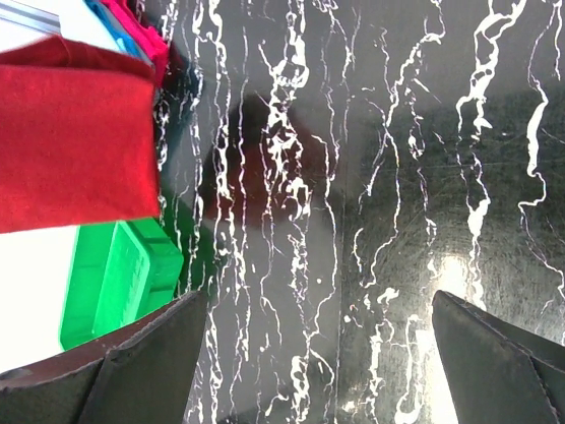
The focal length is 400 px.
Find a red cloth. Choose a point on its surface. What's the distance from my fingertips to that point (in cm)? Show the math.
Where the fingertips would meet: at (317, 300), depth ~ 14.9 cm
Red cloth: at (75, 152), depth ~ 42.7 cm
Forward = object depth - fingertip depth = 42.7 - 14.9 = 27.8 cm
Right of the fingertips ~ -26.5 cm
Down from the fingertips ~ -12.4 cm
Total distance = sqrt(forward**2 + right**2 + down**2) = sqrt(27.8**2 + (-26.5)**2 + (-12.4)**2) = 40.4 cm
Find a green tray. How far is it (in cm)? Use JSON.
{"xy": [125, 269], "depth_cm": 70.3}
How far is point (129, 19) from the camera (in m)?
0.608
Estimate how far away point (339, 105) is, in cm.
37.7
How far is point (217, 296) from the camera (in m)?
0.521
